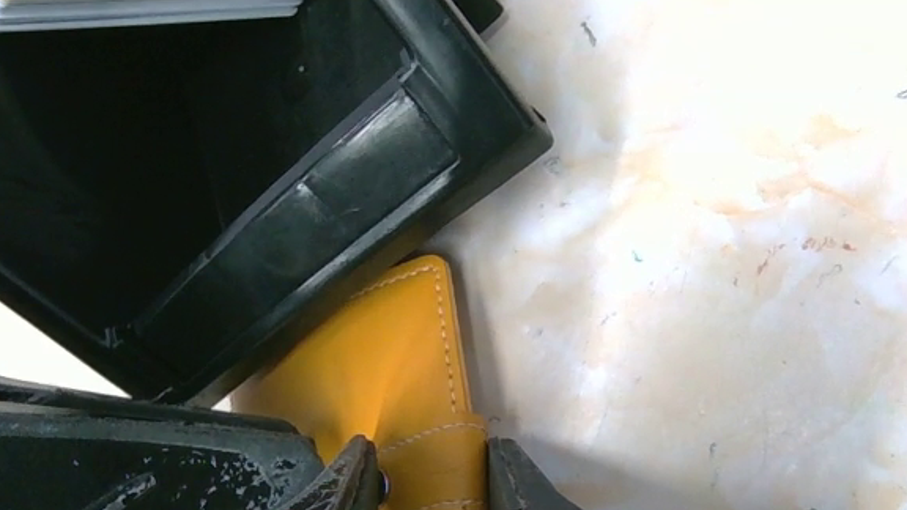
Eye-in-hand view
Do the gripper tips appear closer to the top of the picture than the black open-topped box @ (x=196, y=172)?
no
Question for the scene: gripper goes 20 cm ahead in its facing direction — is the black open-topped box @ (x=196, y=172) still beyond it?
no
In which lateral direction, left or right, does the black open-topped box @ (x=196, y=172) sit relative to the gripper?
left
